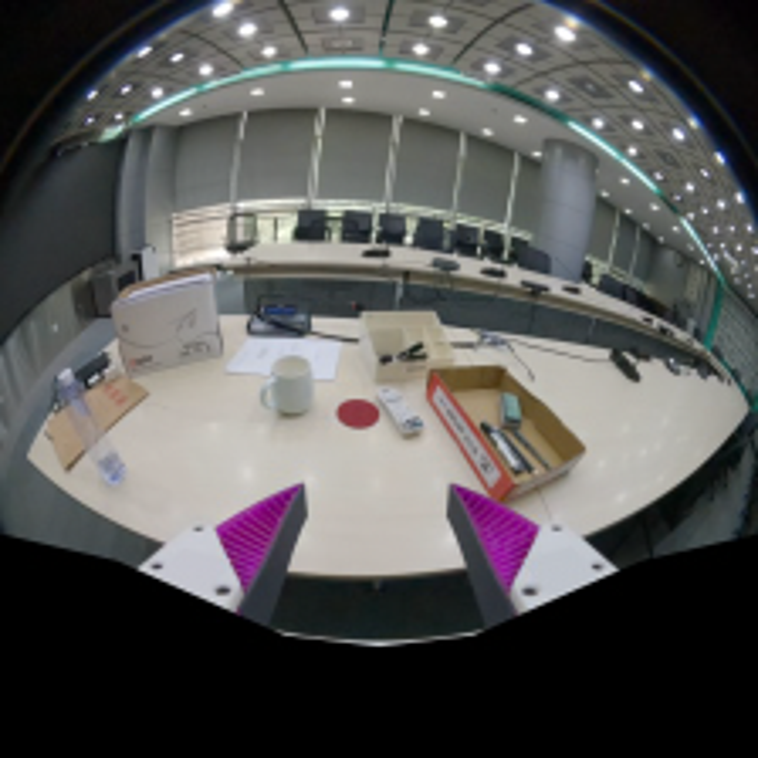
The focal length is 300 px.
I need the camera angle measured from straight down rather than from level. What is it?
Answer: roughly 56°
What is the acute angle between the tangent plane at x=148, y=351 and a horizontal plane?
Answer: roughly 89°
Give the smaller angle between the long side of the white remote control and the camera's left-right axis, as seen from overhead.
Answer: roughly 69°
